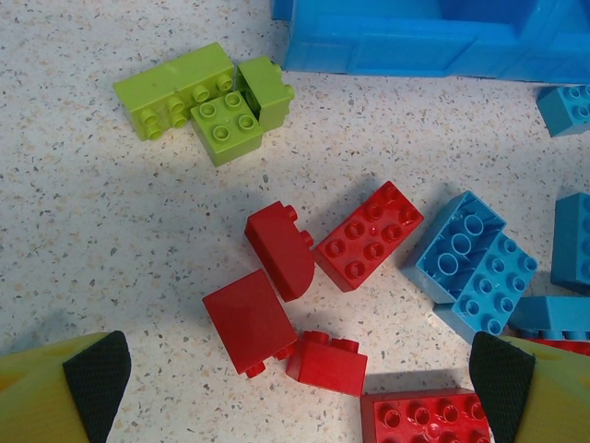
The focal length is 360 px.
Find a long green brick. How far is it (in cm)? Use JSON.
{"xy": [159, 97], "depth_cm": 18.8}
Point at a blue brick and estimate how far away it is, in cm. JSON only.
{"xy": [564, 106], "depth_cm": 26.5}
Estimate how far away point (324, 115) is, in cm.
24.2
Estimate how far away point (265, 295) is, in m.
0.171
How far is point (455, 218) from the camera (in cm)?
22.3
